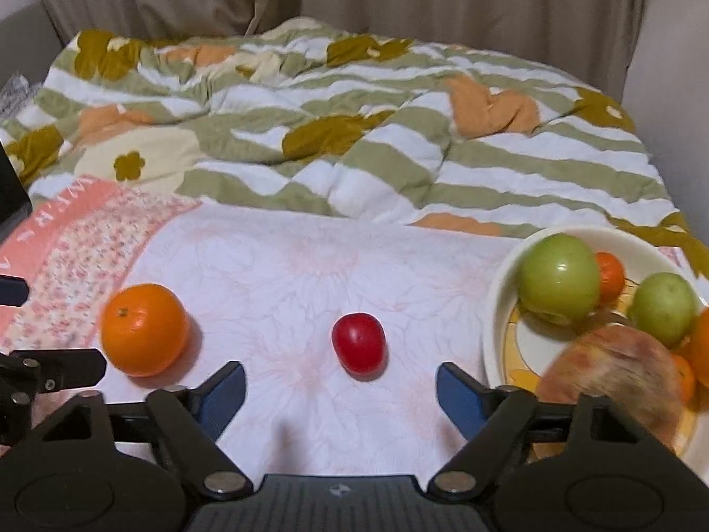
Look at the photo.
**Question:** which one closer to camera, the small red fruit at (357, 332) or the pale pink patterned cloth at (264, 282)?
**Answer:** The small red fruit

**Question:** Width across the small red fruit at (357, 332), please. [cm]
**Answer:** ~2.9 cm

